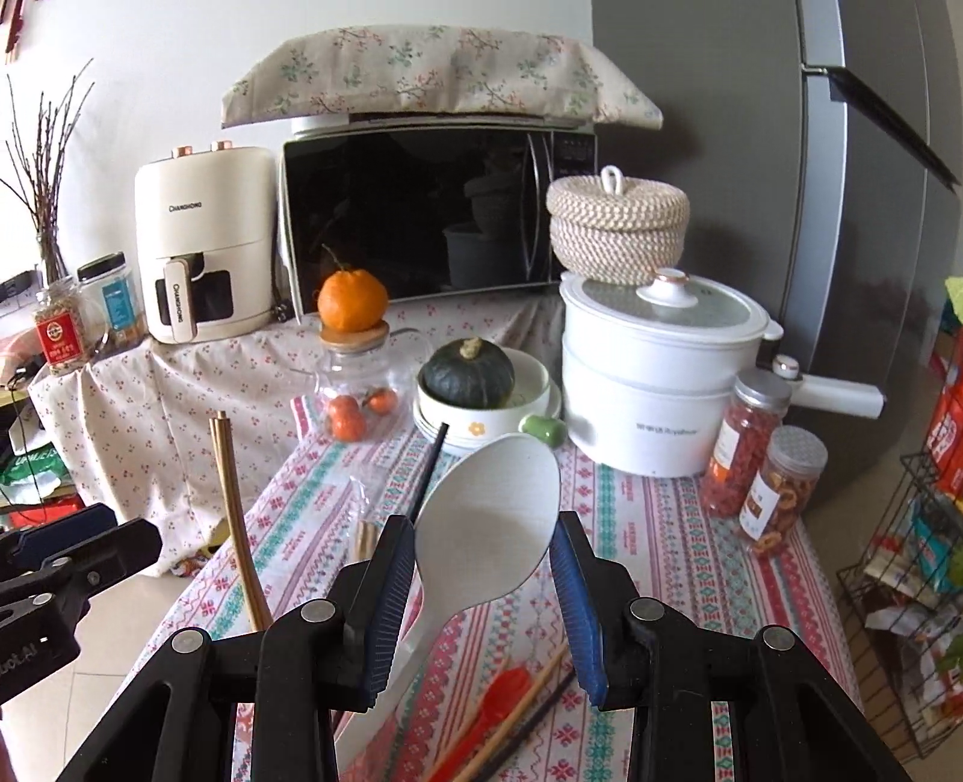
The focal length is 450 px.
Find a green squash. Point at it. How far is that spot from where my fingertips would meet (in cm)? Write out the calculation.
Where the fingertips would meet: at (486, 527), depth ≈ 12.9 cm
Green squash: at (469, 373), depth ≈ 47.5 cm
Forward = object depth - fingertip depth = 47.5 - 12.9 = 34.6 cm
Right of the fingertips ≈ -1.5 cm
Down from the fingertips ≈ -7.0 cm
Straight-line distance = √(forward² + right² + down²) = √(34.6² + (-1.5)² + (-7.0)²) = 35.3 cm
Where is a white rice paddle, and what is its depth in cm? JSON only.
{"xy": [486, 522], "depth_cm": 12.1}
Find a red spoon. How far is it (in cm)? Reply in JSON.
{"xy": [513, 683], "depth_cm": 26.9}
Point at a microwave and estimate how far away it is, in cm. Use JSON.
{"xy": [433, 204], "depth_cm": 56.8}
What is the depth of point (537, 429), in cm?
45.0
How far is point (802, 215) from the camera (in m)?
0.452
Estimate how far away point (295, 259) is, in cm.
53.3
